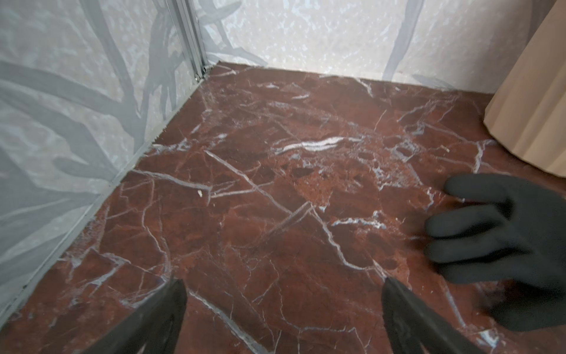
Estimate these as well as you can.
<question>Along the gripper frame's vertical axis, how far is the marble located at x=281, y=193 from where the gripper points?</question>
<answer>1.2 in down</answer>
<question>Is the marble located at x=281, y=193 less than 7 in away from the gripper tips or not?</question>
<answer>Yes</answer>
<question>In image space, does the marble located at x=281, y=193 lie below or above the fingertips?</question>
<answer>Above</answer>
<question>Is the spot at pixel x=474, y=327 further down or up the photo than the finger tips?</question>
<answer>Down</answer>
